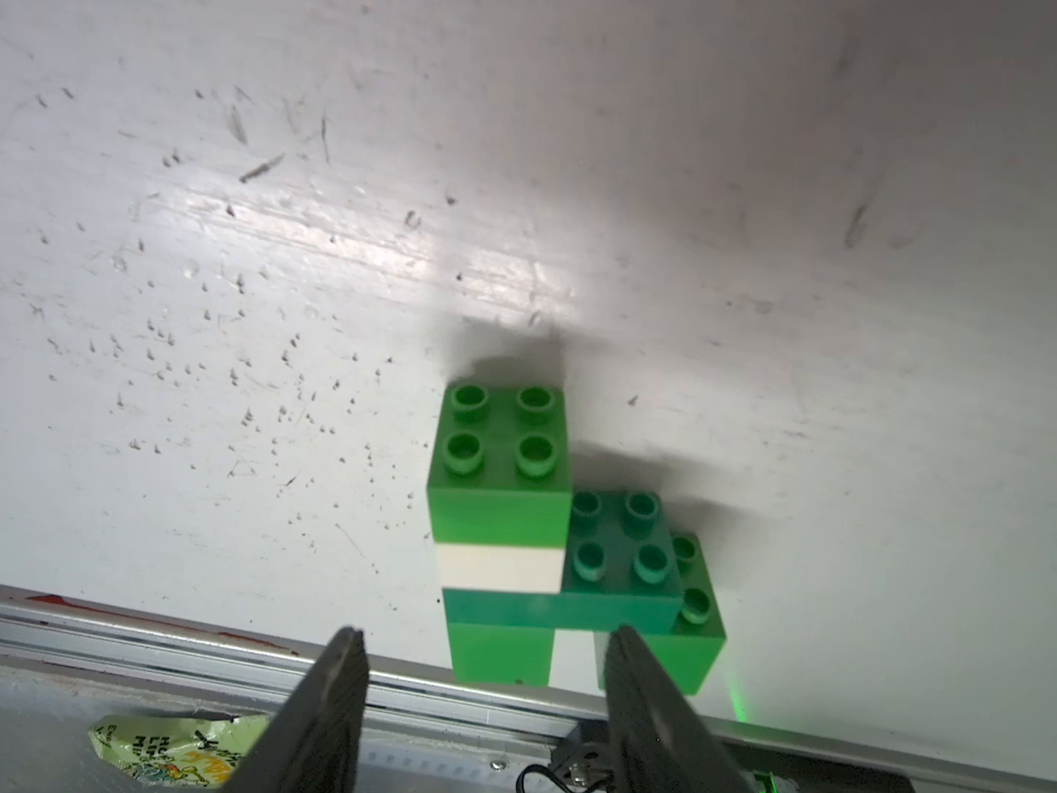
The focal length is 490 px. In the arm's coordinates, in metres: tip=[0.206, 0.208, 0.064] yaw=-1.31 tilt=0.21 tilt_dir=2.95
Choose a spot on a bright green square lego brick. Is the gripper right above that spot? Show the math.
Bright green square lego brick: at (501, 468)
Spot straight below the gripper: (499, 536)
Offset right in the picture: about 0.000 m
Offset up in the picture: about 0.016 m
Picture right, in the arm's axes = (cos(yaw), sin(yaw)) = (cos(-1.31), sin(-1.31)) = (0.258, -0.966)
Picture up, in the arm's axes = (-sin(yaw), cos(yaw)) = (0.966, 0.258)
Move = offset right * picture right + offset up * picture up = 0.000 * (0.258, -0.966) + 0.016 * (0.966, 0.258) = (0.015, 0.004) m
New position = tip + move = (0.206, 0.208) + (0.015, 0.004) = (0.221, 0.212) m
Distance to move = sqrt(0.015^2 + 0.004^2) = 0.016 m
Lined up (within 0.02 m)? 0.016 < 0.02, so yes
